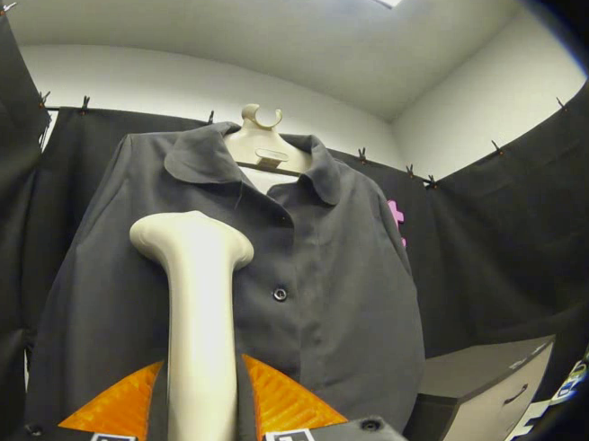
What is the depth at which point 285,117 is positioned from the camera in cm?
217.4

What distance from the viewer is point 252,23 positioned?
1.785m

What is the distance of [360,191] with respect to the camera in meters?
0.475

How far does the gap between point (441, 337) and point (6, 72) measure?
2287mm

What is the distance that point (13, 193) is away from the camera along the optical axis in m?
0.639

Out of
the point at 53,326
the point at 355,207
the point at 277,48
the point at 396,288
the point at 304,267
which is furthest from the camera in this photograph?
the point at 277,48

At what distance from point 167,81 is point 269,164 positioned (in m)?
1.950

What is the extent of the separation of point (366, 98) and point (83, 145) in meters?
2.564

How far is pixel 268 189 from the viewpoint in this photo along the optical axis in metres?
0.373

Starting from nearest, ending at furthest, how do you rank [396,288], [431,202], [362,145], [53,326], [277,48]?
1. [53,326]
2. [396,288]
3. [431,202]
4. [277,48]
5. [362,145]

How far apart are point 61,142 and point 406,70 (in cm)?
276.0

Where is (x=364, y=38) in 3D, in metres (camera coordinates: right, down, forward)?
(0.736, -1.699, 1.953)

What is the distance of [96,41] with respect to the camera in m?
1.596

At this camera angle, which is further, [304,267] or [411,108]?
[411,108]

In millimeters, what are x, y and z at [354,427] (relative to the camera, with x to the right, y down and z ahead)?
(25, 68, 67)

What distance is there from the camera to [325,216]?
395 millimetres

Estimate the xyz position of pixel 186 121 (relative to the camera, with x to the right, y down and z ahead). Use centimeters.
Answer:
(-44.8, -51.3, 117.8)

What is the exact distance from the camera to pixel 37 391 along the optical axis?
0.148 metres

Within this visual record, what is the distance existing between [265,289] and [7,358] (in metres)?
0.929

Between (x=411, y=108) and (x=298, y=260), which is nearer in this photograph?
(x=298, y=260)

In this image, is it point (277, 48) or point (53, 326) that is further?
point (277, 48)

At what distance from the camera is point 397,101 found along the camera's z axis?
2.678 metres

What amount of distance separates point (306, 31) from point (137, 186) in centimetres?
234.5
